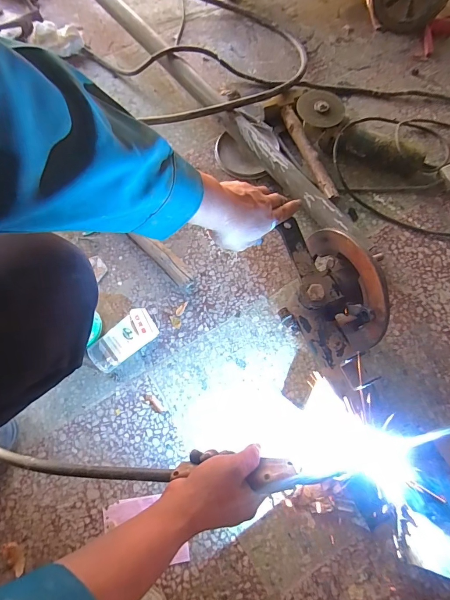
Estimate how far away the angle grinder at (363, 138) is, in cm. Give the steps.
Edge pixels: (296, 100), (418, 179)
Physical size ≈ 31.9 cm
Size in pixels = √((418 - 296)² + (179 - 100)²) = 145 px
Focal length ≈ 340 px
Depth = focal length · physical size / size in pixels = 340 · 31.9 / 145 = 74.8 cm
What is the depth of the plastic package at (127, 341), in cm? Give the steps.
Edge pixels: (92, 363), (151, 318)
Physical size ≈ 13.8 cm
Size in pixels = √((151 - 92)² + (363 - 318)²) = 74 px
Depth = focal length · physical size / size in pixels = 340 · 13.8 / 74 = 63.4 cm
